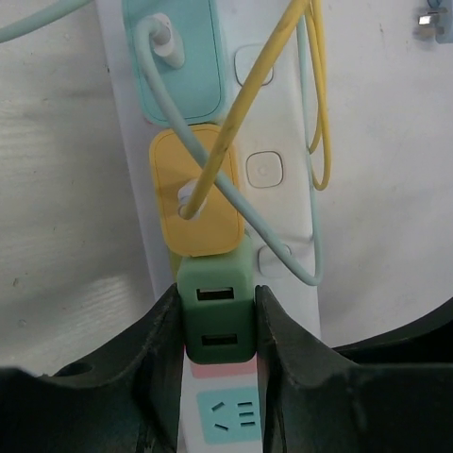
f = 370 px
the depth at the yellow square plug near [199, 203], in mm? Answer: 112
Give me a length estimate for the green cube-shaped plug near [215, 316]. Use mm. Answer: 39
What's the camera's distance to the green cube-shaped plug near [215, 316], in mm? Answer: 127
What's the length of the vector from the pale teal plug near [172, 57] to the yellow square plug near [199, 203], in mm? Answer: 50
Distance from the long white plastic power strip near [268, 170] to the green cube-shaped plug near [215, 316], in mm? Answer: 67
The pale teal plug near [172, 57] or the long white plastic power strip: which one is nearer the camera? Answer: pale teal plug
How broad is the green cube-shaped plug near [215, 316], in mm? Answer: 25
